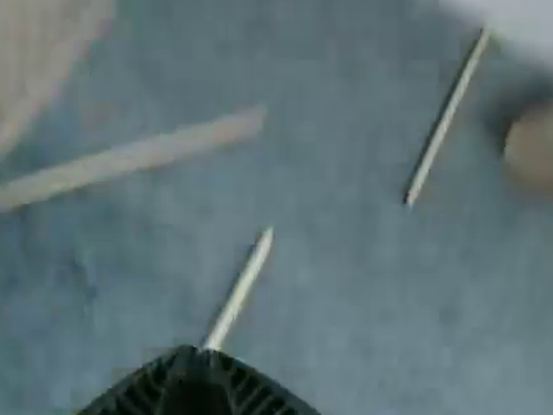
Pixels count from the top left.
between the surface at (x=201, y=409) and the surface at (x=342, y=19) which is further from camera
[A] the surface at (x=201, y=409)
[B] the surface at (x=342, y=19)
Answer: B
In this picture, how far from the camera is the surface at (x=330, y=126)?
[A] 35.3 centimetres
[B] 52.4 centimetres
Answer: A
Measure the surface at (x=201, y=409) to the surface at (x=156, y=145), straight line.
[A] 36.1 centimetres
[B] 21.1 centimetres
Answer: B
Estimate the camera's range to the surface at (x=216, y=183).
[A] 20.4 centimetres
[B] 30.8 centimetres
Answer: B
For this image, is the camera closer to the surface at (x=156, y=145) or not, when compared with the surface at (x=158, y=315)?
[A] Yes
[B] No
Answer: B
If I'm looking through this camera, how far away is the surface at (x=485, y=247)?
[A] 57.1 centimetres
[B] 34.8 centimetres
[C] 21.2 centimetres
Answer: B
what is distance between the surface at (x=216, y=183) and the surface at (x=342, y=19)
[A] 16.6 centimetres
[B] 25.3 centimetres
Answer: A
